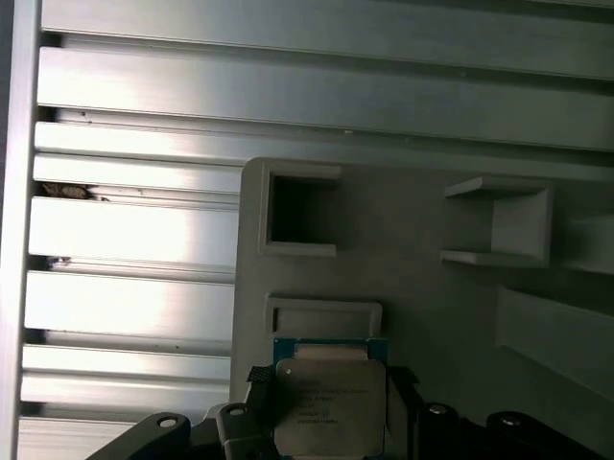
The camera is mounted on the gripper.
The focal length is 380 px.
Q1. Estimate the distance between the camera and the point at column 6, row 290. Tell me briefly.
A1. About 20.0 centimetres.

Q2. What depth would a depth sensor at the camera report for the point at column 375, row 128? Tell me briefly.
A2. About 20.5 centimetres.

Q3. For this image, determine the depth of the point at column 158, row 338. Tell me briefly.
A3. I'd estimate 20.5 centimetres.

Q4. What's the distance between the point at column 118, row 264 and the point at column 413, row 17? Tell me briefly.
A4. About 20.8 centimetres.

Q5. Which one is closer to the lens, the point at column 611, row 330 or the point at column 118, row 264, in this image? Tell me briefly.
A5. The point at column 611, row 330 is nearer the lens.

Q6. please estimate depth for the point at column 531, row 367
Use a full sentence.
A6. The camera is 20.4 centimetres from the point at column 531, row 367.

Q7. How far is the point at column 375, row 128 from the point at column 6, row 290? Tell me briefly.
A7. I get 21.6 centimetres.

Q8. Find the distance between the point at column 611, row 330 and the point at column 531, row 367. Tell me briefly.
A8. Looks like 8.3 centimetres.

